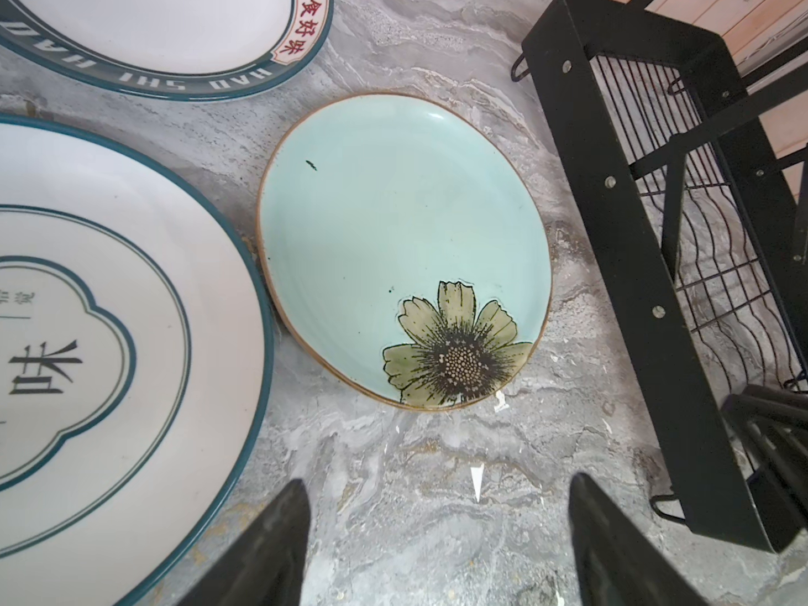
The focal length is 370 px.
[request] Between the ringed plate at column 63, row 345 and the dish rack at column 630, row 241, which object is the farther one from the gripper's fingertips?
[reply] dish rack
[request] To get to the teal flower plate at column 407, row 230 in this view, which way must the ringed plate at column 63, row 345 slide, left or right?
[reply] right
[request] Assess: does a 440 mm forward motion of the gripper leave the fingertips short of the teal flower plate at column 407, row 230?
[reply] No
